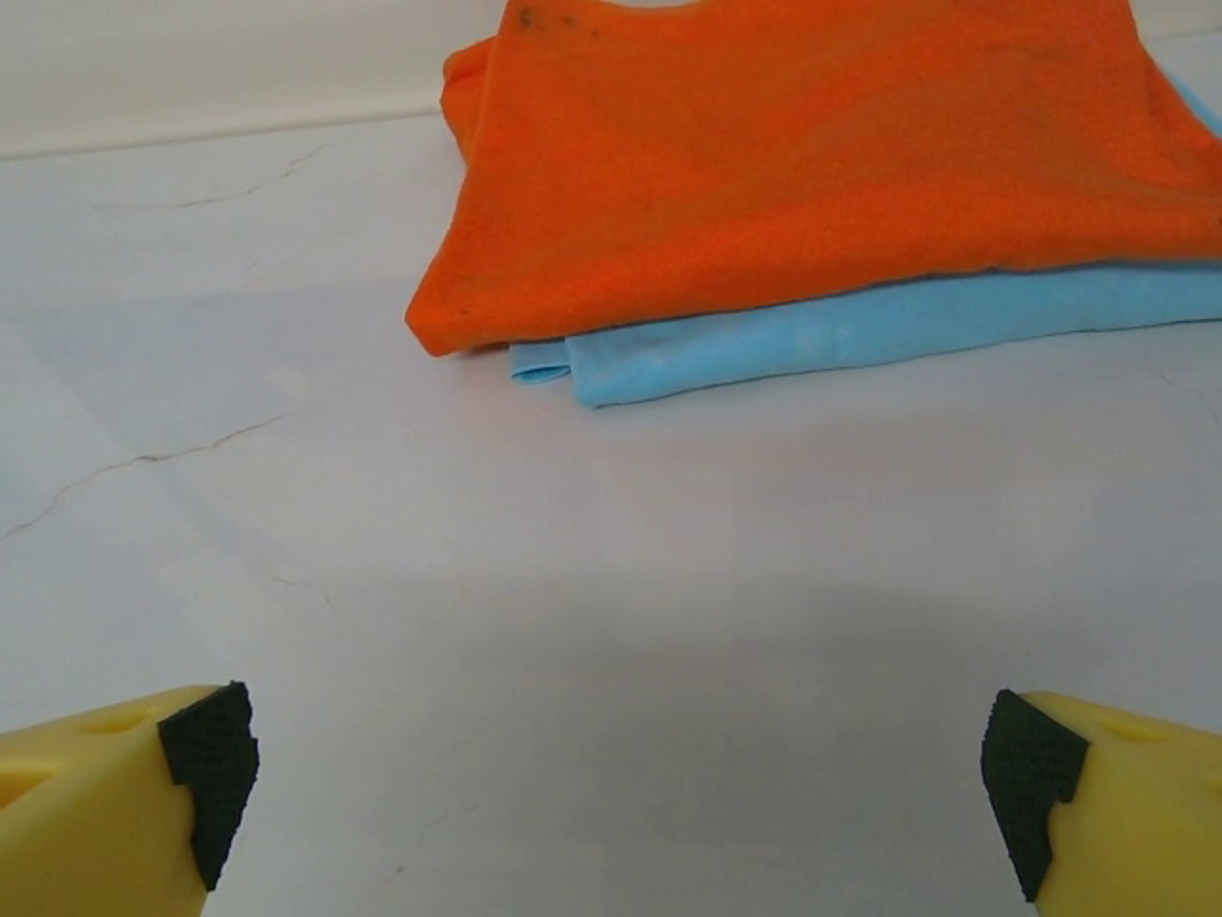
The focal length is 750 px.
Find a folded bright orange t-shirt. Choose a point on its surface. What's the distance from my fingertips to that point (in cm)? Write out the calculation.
Where the fingertips would meet: pixel (618, 727), depth ≈ 9.4 cm
Folded bright orange t-shirt: pixel (802, 153), depth ≈ 22.5 cm
Ahead = object depth - fingertip depth = 22.5 - 9.4 = 13.1 cm
Right of the fingertips ≈ 5.8 cm
Down from the fingertips ≈ -12.6 cm
Straight-line distance = √(ahead² + right² + down²) = √(13.1² + 5.8² + (-12.6)²) = 19.1 cm
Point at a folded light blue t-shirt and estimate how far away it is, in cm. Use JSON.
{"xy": [860, 335], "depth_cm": 22.0}
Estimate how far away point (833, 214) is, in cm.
19.6
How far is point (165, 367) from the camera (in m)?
0.272
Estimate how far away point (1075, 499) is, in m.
0.189
